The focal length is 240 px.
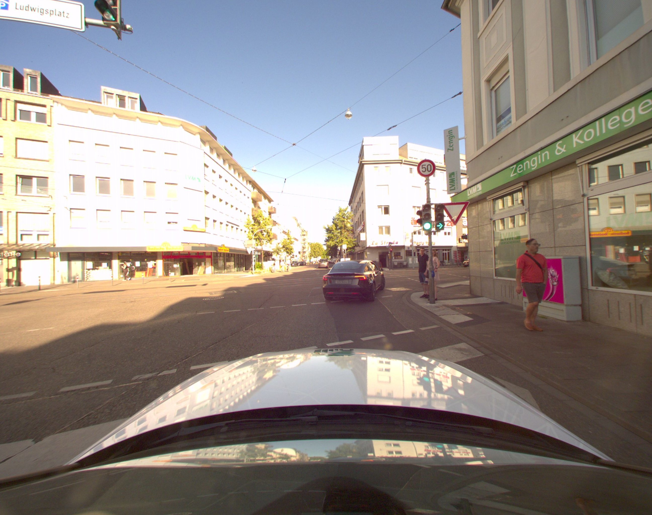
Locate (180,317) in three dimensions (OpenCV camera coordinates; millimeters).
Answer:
(-3960, 1601, 6428)

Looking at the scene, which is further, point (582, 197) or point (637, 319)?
point (582, 197)

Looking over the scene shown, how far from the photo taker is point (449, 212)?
7.73 metres

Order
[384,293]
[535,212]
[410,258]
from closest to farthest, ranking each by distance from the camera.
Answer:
[535,212] < [384,293] < [410,258]

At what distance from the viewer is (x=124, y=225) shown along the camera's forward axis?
23.6m

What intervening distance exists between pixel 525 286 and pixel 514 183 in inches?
134

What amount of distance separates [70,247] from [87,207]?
13.7 ft

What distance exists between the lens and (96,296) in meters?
11.4

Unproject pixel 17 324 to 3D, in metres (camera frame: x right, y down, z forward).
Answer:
(-8.02, 1.74, 6.26)

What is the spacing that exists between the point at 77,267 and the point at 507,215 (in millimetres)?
31965

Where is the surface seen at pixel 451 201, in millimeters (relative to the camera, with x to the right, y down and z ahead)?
(3827, -1693, 7719)

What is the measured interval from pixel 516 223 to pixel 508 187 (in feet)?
5.40

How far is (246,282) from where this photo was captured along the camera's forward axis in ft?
54.7

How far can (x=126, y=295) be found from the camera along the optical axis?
447 inches

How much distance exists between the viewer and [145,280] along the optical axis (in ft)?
74.1

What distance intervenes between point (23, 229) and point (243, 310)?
90.8ft

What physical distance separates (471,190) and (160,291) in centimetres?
1477

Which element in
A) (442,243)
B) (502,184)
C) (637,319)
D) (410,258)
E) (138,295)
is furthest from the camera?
(442,243)

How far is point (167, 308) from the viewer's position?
305 inches

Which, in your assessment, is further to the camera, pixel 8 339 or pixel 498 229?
pixel 498 229

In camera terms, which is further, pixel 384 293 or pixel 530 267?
pixel 384 293

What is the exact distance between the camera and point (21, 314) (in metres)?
7.49

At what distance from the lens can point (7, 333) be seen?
212 inches
